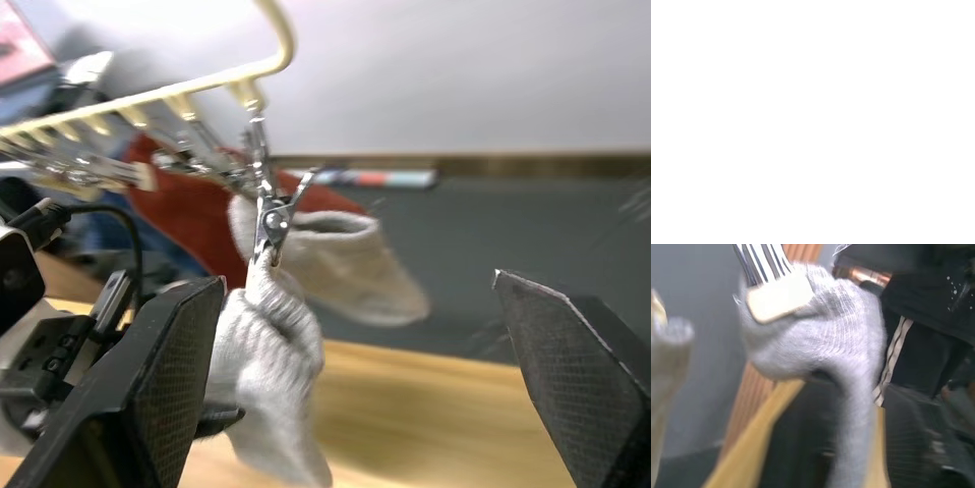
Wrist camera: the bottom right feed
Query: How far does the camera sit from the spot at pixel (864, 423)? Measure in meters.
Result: Maybe 0.093 m.
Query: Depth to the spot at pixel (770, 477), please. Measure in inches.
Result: I'd estimate 2.4 in.
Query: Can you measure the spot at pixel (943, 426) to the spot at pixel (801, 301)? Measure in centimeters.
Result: Just about 6.4 cm.
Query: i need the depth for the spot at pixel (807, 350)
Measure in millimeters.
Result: 100 mm, roughly.
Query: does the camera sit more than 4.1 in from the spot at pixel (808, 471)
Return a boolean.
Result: False
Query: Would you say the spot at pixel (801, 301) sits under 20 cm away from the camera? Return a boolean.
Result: True
